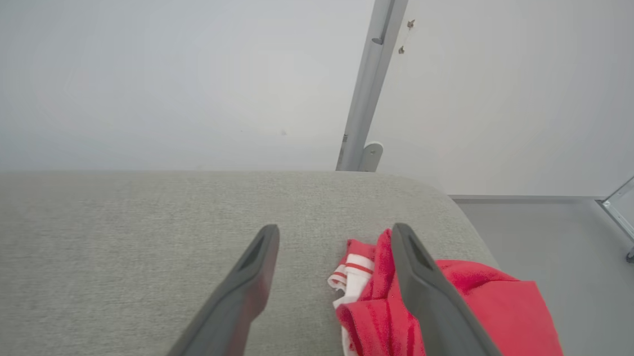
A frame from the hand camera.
Prompt: Which of the grey metal post located at (369,78) and point (98,5) is at the greater distance from the camera?
Response: grey metal post located at (369,78)

Prompt: How far is point (385,64) from where the picture was taken? Measure in meters. Digits only.
Response: 0.457

Prompt: Tell me the distance between the camera and point (68,82). Measure in meters. Digits only.
Response: 0.336

